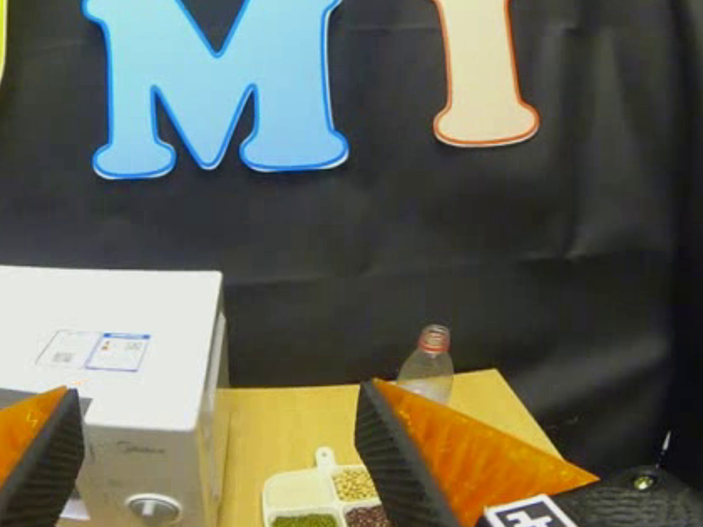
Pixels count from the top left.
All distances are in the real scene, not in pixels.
Between point (119, 92) and point (96, 216), how far is it? 19.2 centimeters
What distance separates point (47, 201) from the camera? 62.2 centimeters
What is the distance between point (47, 201) and point (107, 39), measured point to point? 26.2 centimeters
